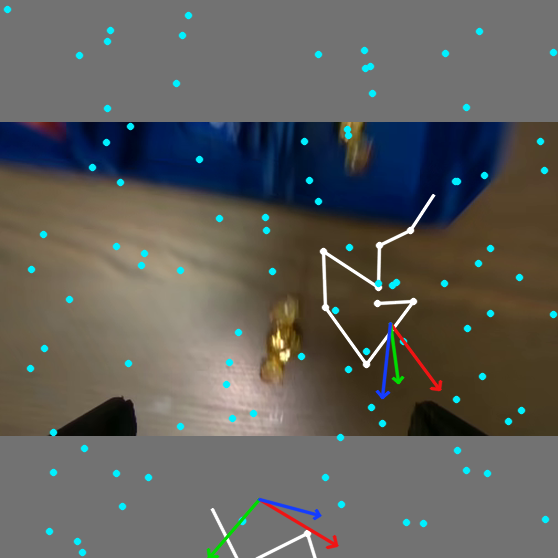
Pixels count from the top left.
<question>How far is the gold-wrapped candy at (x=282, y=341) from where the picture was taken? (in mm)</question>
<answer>249</answer>
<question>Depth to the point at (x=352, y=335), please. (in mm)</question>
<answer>255</answer>
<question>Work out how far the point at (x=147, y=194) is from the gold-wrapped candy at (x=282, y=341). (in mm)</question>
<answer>140</answer>
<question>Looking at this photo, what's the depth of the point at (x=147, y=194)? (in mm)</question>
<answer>256</answer>
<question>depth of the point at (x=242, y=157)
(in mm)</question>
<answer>251</answer>
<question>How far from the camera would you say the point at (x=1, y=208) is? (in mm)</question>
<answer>253</answer>
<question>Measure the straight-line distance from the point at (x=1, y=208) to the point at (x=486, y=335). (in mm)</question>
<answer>354</answer>
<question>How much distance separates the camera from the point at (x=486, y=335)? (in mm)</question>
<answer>258</answer>
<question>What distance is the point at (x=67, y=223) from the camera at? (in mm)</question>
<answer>253</answer>
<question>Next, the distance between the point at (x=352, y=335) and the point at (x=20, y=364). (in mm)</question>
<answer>234</answer>
